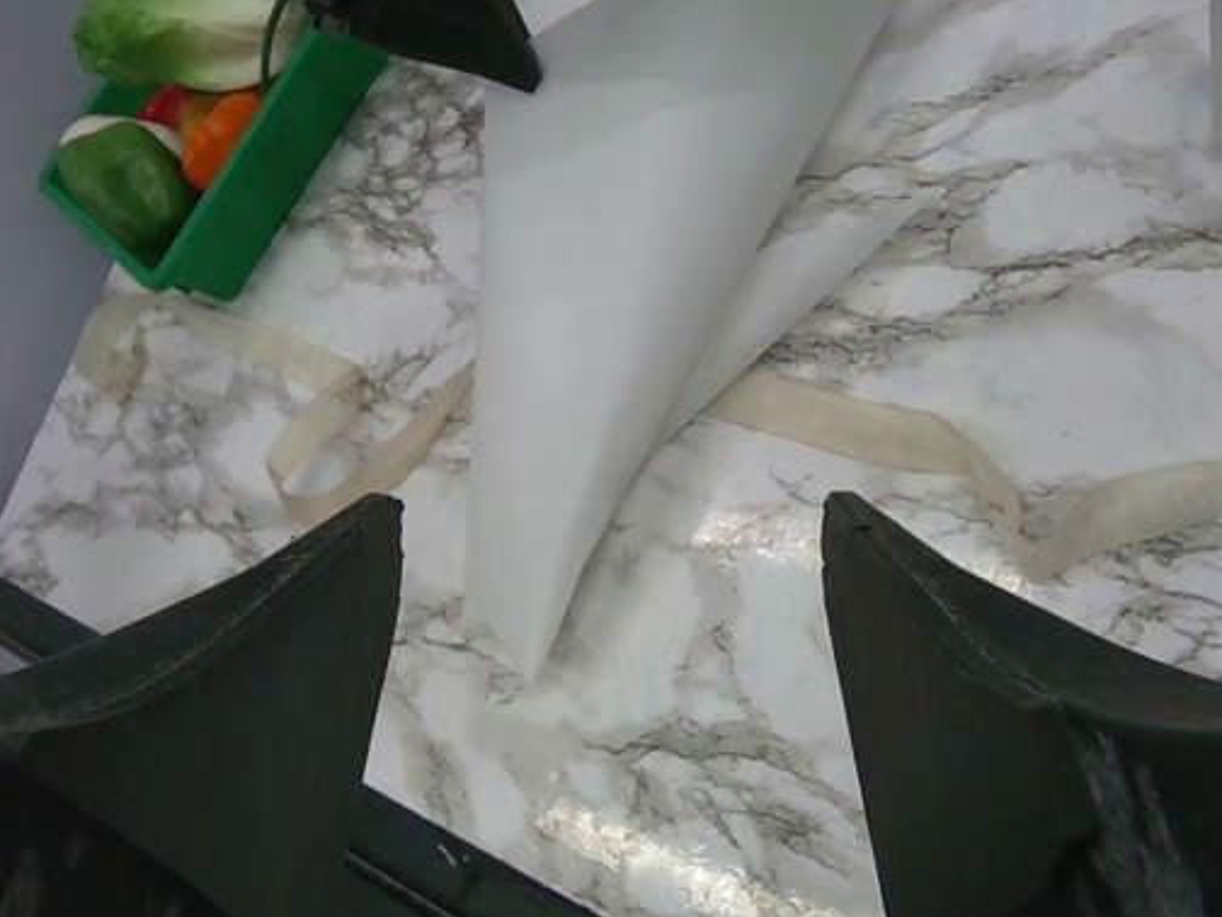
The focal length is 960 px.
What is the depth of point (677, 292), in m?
0.423
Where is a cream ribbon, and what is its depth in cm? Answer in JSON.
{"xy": [1155, 503], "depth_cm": 34.3}
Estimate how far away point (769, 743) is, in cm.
38.3
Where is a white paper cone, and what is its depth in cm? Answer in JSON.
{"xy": [636, 178], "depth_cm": 43.3}
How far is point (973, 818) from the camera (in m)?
0.079
